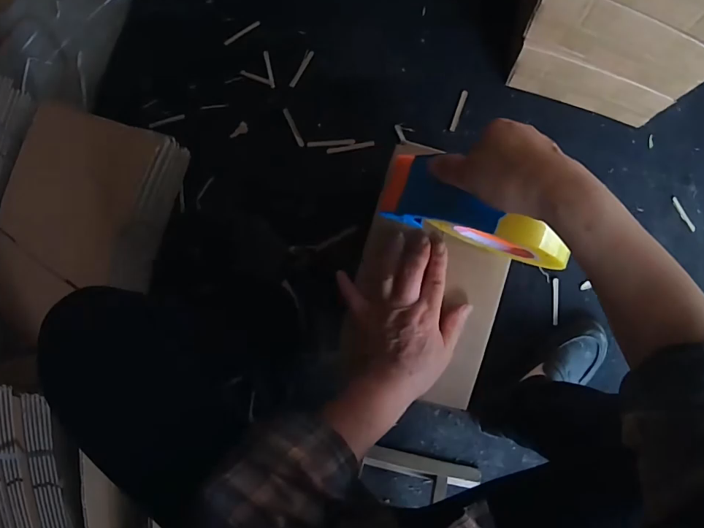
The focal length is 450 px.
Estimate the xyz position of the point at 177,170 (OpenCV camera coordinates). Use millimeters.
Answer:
(-284, -149, 683)

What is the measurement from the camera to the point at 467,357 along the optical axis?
0.440 meters

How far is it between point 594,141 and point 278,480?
0.671 m

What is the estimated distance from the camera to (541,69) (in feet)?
1.882

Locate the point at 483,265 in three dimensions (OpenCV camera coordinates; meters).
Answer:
(0.129, 0.002, 0.433)

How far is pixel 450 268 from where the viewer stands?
17.39 inches

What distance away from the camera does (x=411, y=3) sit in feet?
2.286

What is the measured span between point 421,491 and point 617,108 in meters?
0.698

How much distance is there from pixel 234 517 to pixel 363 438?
0.136m

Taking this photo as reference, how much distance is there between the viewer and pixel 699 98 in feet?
2.003

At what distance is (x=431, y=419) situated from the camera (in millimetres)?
678

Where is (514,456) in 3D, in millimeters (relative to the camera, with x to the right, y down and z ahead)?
(259, 318, 661)

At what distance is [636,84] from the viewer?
51.4cm

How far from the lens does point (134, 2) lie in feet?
2.453

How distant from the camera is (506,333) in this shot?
661mm
